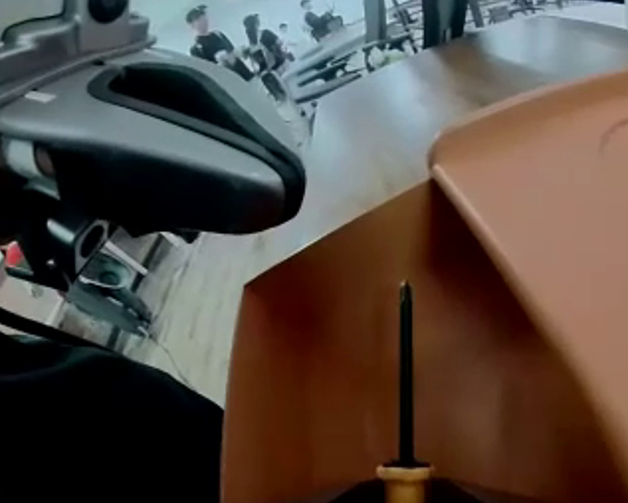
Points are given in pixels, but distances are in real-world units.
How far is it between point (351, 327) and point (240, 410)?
7.7 centimetres

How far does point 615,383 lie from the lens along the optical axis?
4.6 cm

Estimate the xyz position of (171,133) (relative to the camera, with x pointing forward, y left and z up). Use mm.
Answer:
(108, 50, 42)

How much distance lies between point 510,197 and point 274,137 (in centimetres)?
9.0

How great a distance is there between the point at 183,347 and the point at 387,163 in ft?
6.728

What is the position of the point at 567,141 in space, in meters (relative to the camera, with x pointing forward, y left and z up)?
(0.102, -0.102, 0.055)

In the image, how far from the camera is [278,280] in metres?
0.167

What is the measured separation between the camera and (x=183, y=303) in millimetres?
2431

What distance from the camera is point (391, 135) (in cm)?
38.2

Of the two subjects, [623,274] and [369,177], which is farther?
[369,177]

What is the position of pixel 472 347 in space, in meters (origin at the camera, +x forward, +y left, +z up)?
(0.121, -0.073, -0.043)

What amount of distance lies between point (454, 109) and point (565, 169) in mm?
297

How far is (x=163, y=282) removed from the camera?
3.091 meters

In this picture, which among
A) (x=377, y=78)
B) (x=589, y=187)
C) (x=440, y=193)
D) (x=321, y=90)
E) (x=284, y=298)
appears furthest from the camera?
(x=321, y=90)

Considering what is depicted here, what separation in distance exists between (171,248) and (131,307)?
117.9 cm

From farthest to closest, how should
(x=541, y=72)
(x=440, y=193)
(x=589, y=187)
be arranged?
(x=541, y=72), (x=440, y=193), (x=589, y=187)

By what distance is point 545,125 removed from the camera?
0.111 metres

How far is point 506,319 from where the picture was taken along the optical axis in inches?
4.66

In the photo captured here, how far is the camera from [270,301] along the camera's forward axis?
174 mm

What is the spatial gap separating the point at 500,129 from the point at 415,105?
0.344m

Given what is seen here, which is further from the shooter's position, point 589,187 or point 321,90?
point 321,90

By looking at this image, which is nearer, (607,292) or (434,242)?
(607,292)

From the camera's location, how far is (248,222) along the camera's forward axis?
10.9 cm
